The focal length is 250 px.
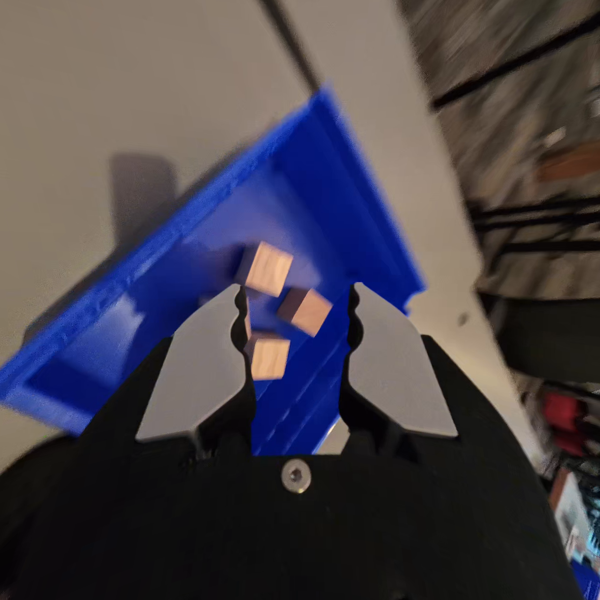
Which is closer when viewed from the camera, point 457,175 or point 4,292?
point 4,292

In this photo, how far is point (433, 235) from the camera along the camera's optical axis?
43.7cm

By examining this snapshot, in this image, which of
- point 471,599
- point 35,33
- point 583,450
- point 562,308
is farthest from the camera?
point 583,450

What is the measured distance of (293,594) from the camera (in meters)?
0.04

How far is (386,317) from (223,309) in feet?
0.22

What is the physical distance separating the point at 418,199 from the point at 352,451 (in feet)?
1.42

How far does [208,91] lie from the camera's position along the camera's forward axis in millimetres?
230

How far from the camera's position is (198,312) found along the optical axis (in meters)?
0.10

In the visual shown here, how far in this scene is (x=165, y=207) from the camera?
22.8cm

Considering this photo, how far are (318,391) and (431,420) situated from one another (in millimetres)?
215

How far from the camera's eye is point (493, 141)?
176.4cm

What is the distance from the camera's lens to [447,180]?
43.1 centimetres

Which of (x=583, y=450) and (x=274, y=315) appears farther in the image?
(x=583, y=450)

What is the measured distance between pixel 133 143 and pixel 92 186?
49 mm

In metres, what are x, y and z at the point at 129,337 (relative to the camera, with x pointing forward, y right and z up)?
(0.228, -0.154, -0.034)

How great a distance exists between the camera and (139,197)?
0.22 meters

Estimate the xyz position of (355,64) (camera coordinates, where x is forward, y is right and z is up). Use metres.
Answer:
(0.301, 0.066, 0.282)
